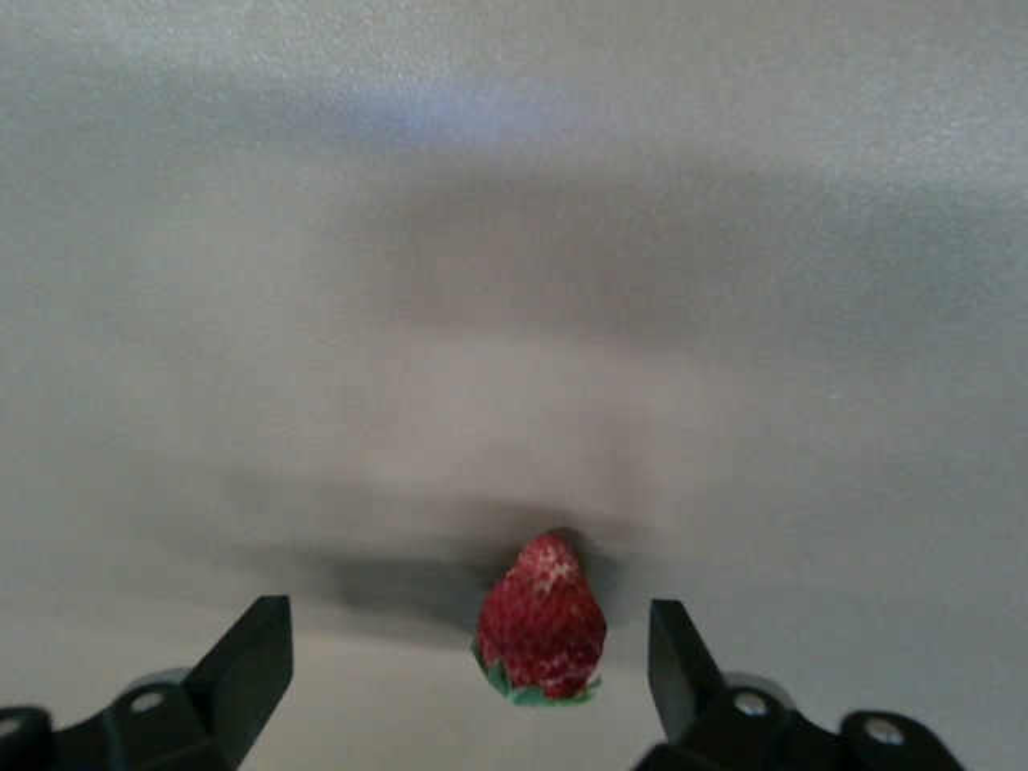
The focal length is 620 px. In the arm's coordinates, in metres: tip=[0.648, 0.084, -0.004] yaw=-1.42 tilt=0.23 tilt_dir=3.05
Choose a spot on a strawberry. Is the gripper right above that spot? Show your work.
Strawberry: at (537, 649)
Spot straight below the gripper: (477, 614)
Error right in the picture ≈ 0.016 m
Error up in the picture ≈ 0.013 m, ignoring height (the point only appears below the landing spot because of the viewpoint)
Picture right, in the arm's axes = (cos(yaw), sin(yaw)) = (cos(-1.42), sin(-1.42)) = (0.150, -0.989)
Picture up, in the arm's axes = (-sin(yaw), cos(yaw)) = (0.989, 0.150)
Move = error right · picture right + error up · picture up = 0.016 · (0.150, -0.989) + 0.013 · (0.989, 0.150) = (0.015, -0.014) m
Target = tip + move = (0.648, 0.084) + (0.015, -0.014) = (0.663, 0.070) m
Length of the move = √(0.015² + (-0.014)²) = 0.021 m
Lined up (within 0.02 m)? 0.021 ≥ 0.02, so no
